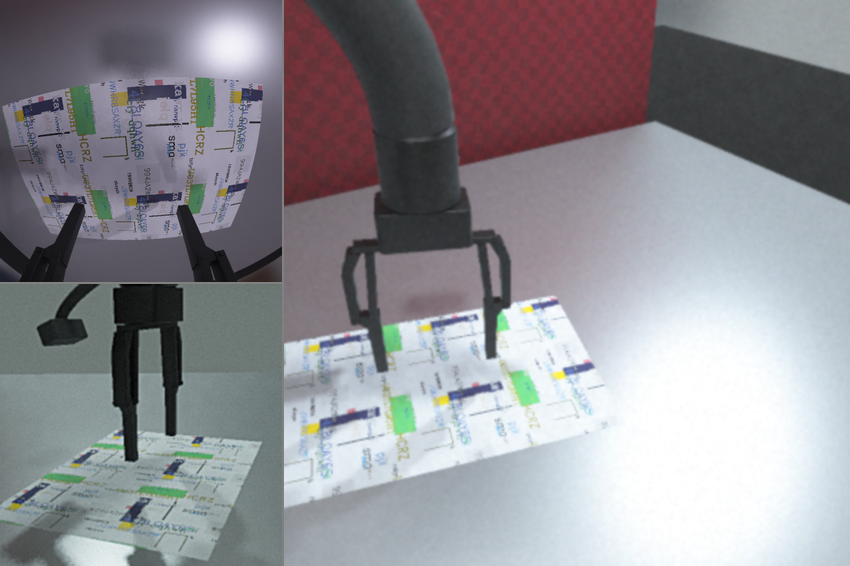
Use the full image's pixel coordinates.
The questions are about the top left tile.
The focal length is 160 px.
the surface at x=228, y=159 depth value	15.7 cm
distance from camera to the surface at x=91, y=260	22.5 cm
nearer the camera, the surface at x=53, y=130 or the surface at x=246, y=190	the surface at x=53, y=130
